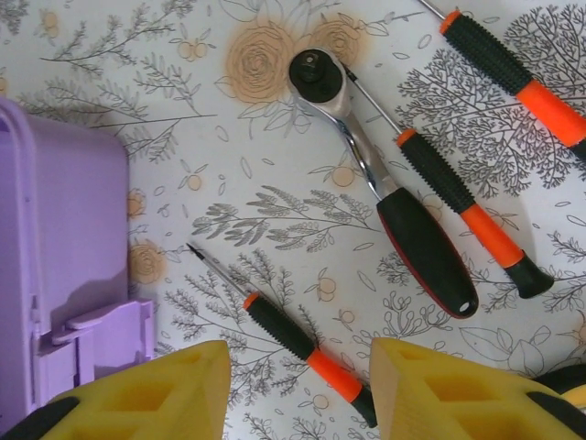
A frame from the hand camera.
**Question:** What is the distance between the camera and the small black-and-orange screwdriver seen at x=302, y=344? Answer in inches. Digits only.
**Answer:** 7.7

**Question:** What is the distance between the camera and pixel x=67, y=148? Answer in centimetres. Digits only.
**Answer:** 17.9

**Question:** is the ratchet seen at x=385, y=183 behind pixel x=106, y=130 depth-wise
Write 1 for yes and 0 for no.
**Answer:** 0

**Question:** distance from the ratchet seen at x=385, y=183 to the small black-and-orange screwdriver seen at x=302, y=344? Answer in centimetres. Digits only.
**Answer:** 9.7

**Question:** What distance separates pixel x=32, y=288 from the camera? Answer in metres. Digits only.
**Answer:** 0.163

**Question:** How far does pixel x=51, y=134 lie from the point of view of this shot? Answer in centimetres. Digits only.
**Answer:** 17.1

